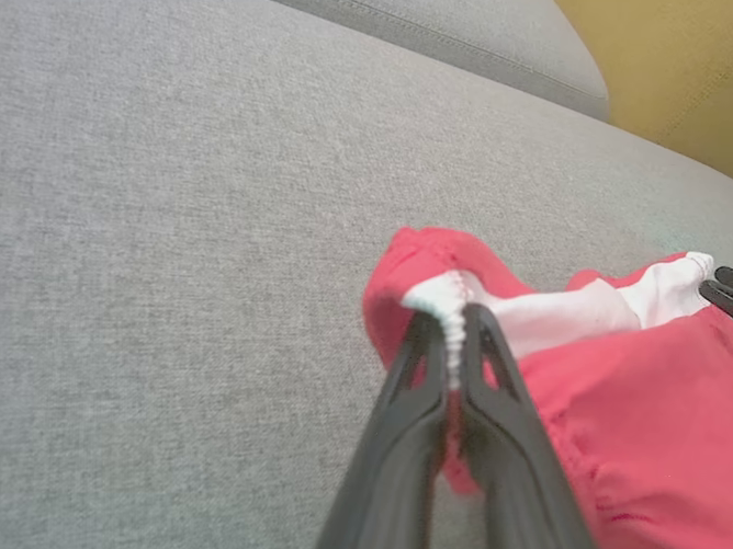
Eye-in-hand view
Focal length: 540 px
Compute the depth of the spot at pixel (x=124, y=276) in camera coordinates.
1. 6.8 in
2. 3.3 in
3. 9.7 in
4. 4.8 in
1.
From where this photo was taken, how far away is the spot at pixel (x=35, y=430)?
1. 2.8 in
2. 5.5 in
2.
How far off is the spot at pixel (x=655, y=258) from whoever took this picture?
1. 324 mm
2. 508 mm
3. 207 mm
1.
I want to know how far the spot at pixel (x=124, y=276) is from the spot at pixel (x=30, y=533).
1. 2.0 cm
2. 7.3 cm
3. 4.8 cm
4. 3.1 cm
2.
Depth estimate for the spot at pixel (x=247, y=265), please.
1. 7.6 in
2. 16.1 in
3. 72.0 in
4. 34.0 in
1.
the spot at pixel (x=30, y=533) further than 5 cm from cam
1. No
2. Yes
2.
